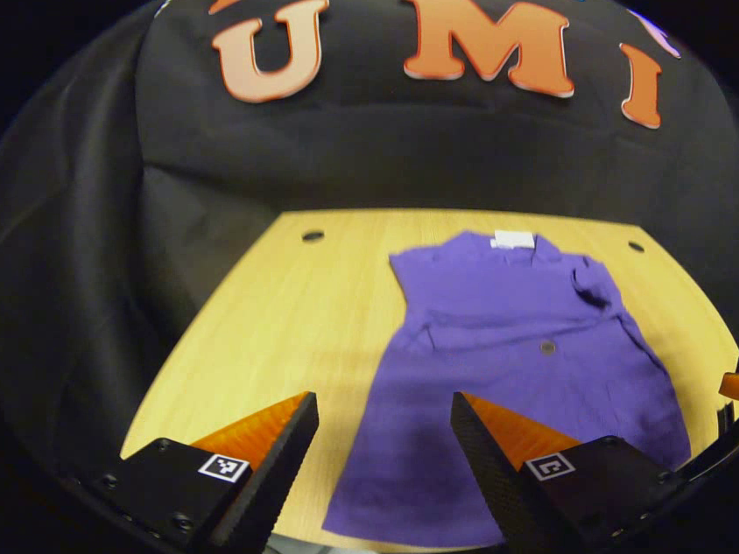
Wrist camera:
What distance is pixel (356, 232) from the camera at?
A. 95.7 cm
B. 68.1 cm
B. 68.1 cm

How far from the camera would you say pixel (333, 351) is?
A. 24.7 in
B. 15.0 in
B. 15.0 in

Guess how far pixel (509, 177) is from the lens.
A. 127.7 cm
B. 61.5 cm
B. 61.5 cm

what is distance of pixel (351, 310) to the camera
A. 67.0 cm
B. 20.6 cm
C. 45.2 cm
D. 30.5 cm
C. 45.2 cm

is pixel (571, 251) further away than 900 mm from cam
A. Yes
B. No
B. No

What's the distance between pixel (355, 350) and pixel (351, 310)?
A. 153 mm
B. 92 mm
B. 92 mm

